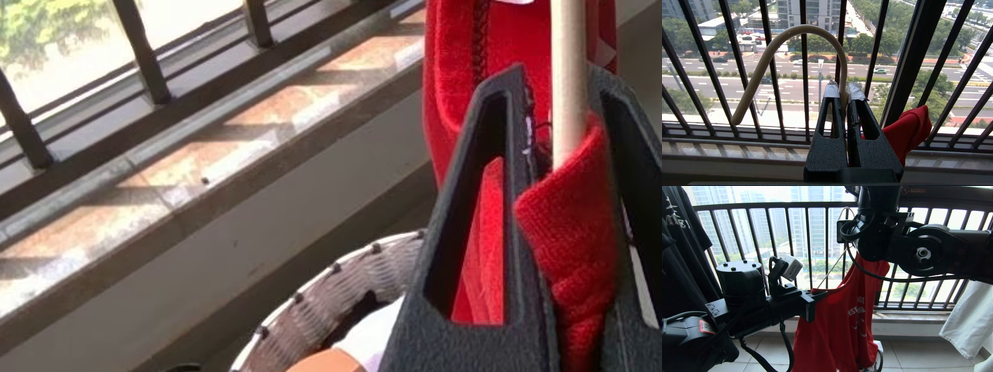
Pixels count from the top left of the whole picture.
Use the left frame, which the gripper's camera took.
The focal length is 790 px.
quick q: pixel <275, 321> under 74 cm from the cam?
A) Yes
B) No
A)
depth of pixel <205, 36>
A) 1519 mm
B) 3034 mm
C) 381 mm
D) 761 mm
D)
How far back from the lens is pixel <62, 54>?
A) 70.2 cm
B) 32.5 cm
A)
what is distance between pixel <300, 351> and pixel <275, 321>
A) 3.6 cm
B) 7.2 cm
A)
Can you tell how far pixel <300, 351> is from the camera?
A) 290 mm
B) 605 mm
B)
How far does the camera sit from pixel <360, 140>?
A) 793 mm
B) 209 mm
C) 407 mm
A)
